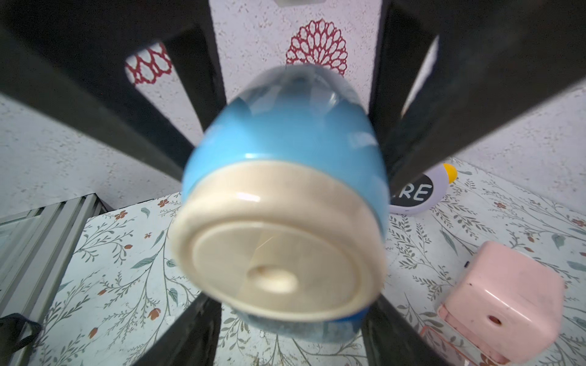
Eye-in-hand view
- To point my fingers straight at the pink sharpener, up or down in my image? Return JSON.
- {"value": "down"}
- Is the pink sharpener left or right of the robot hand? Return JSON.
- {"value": "right"}
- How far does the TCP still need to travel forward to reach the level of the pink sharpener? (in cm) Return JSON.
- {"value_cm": 3.4}
